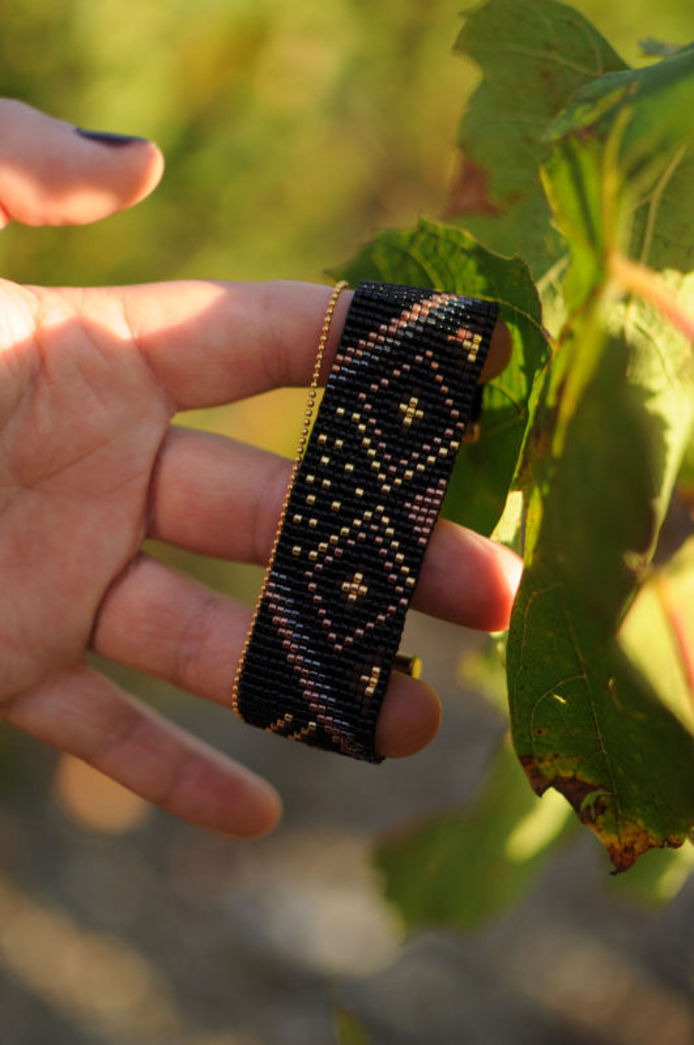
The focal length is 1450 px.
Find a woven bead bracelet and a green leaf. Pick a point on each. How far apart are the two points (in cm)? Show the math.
Woven bead bracelet: at (362, 514), depth ~ 22.8 cm
Green leaf: at (510, 387), depth ~ 22.6 cm
Gap in the image plane ~ 3.0 cm
Depth gap = 22.8 - 22.6 = 0.2 cm
Straight-line distance = sqrt(gap in the image plane**2 + depth gap**2) = sqrt(3.0**2 + 0.2**2) = 3.0 cm
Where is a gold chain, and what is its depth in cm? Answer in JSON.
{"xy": [294, 472], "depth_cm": 23.1}
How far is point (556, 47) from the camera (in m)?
0.220
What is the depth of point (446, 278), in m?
0.226
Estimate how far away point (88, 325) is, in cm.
25.1
